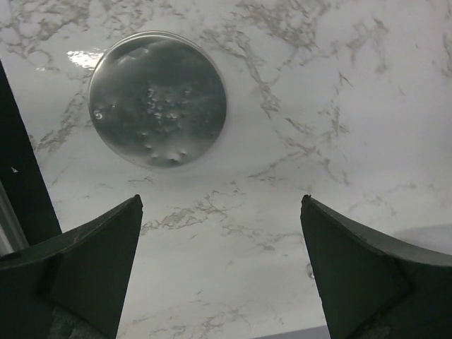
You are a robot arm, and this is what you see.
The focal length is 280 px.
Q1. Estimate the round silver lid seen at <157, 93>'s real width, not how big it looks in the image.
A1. around 8.4 cm

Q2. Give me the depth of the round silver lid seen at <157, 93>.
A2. around 17.2 cm

